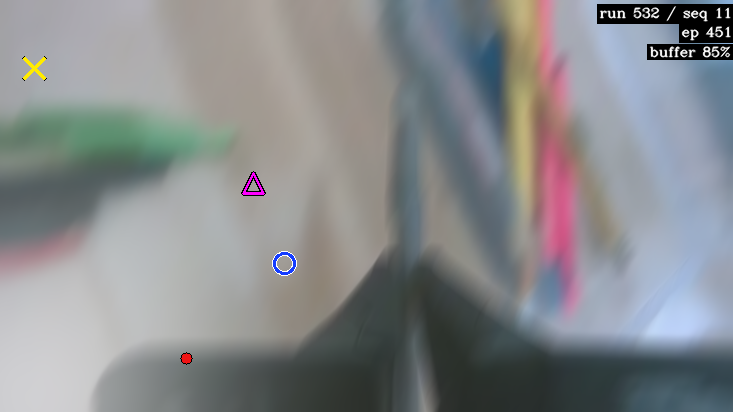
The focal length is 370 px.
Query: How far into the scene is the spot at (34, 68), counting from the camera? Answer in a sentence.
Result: From the lens, the spot at (34, 68) is about 11.7 cm away.
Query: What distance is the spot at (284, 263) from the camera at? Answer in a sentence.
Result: The spot at (284, 263) lies at roughly 14.1 cm from the camera.
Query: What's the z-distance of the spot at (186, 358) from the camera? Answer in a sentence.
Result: From where the picture was taken, the spot at (186, 358) is about 3.5 cm away.
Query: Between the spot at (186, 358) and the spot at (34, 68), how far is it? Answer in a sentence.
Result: The Euclidean distance from the spot at (34, 68) to the spot at (186, 358) measures 13.4 cm.
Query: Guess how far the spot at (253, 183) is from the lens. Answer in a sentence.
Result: The distance from the camera to the spot at (253, 183) is 14.1 cm.
